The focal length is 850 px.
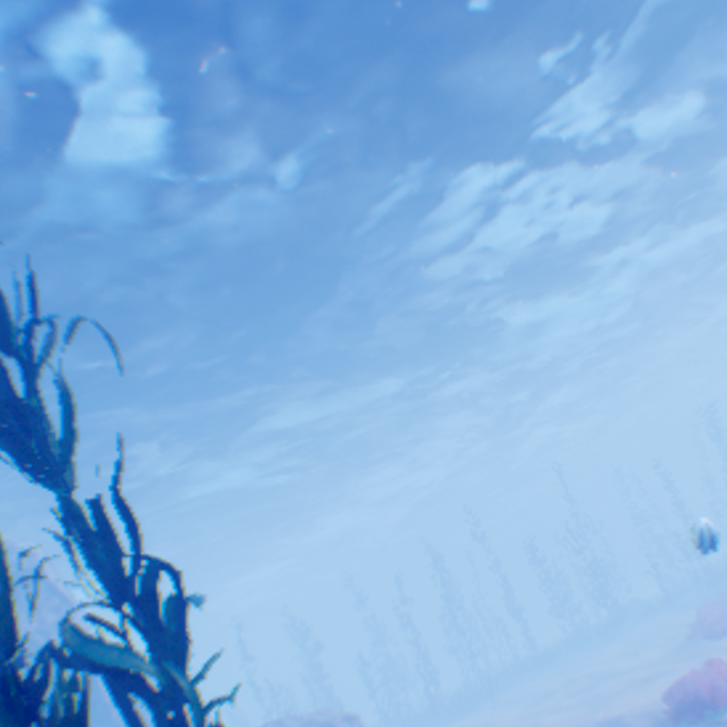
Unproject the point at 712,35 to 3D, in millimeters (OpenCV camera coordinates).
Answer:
(7893, -7199, 19014)

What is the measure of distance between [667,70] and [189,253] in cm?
1149

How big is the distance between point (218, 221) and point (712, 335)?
130 feet

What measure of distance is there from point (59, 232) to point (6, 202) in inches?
53.1

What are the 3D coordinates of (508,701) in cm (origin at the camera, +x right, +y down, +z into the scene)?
(526, 1223, 2882)

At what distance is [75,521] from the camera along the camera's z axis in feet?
19.4

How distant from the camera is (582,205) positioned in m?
24.8

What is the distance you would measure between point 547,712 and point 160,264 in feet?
49.9

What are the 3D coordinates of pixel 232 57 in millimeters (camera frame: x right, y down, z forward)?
(-1879, -4655, 14514)

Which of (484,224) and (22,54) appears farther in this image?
(484,224)

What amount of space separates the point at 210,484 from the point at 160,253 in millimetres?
18968

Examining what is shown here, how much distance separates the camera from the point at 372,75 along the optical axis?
1613 centimetres

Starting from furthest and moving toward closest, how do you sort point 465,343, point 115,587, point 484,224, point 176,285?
1. point 465,343
2. point 484,224
3. point 176,285
4. point 115,587

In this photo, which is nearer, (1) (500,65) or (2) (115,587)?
(2) (115,587)

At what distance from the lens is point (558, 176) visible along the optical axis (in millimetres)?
22480

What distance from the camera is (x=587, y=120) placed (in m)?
20.4

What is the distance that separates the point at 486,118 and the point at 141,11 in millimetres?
7977

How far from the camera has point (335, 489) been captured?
47000 mm

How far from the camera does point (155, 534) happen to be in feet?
132

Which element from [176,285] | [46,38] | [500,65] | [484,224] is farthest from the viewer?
[484,224]

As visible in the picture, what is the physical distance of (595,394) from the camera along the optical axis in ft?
170

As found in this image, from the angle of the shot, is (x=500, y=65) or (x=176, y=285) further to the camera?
(x=176, y=285)

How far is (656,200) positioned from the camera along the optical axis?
2654cm
